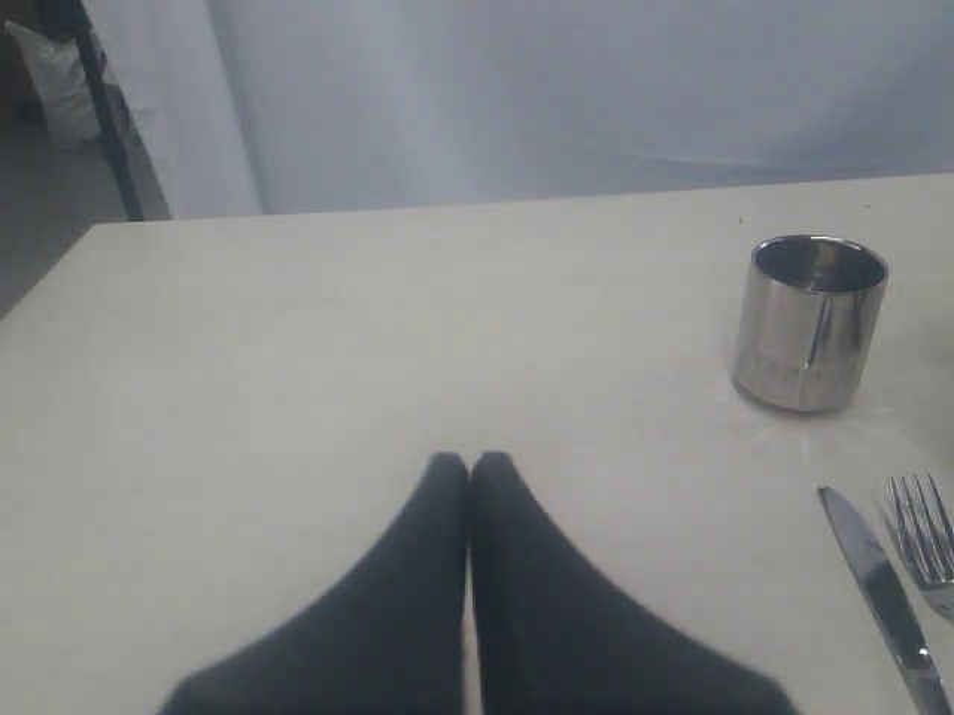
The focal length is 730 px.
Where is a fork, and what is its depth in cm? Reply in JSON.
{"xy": [921, 528], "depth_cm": 33.5}
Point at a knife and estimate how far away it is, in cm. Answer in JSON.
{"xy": [869, 565], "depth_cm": 32.1}
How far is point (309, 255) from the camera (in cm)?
62.1
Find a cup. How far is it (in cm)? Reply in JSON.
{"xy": [777, 365], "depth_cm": 39.4}
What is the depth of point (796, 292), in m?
0.37
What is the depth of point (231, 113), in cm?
79.7
